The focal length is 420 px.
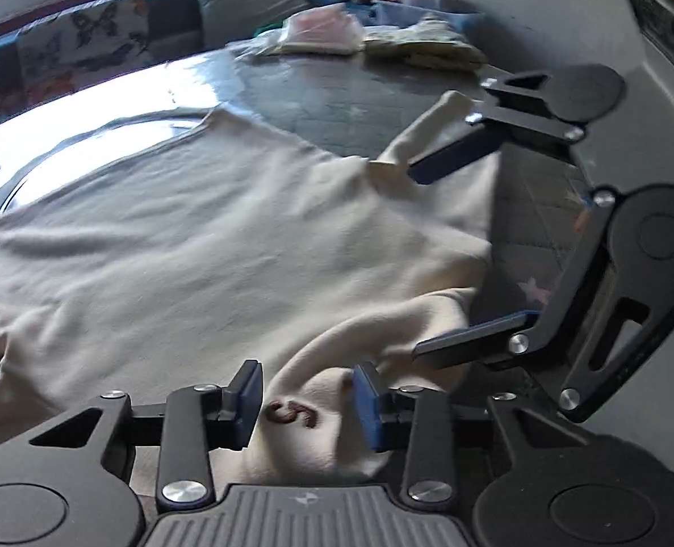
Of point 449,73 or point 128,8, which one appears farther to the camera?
point 128,8

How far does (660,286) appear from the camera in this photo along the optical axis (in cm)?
10.6

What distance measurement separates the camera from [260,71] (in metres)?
0.538

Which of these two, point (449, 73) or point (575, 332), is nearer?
point (575, 332)

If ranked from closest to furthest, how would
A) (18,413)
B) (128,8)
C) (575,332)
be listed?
1. (575,332)
2. (18,413)
3. (128,8)

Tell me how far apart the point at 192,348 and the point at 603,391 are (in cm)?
17.7

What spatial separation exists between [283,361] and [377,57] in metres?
0.570

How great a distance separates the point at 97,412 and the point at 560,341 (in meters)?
0.139

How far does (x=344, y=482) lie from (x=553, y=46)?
1.818 meters

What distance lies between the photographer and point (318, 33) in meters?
0.587

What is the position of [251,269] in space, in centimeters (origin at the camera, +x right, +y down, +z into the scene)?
(-4.9, -0.2, 24.0)

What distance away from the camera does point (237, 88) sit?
48.4 centimetres

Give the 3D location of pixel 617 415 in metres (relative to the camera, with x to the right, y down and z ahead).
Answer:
(0.148, 0.074, 0.176)

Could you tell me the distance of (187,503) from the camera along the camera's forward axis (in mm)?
57

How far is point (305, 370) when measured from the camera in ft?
0.594

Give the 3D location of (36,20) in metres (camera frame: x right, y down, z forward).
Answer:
(-1.458, -1.257, 1.394)

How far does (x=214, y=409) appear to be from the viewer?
100mm

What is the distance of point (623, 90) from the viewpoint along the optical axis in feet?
0.474

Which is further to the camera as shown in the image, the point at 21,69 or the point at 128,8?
the point at 128,8

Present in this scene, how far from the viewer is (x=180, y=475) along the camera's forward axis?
0.064 metres

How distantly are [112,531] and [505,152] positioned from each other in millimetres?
414

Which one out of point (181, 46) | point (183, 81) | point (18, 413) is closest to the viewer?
point (18, 413)

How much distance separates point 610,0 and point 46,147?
1.773 metres
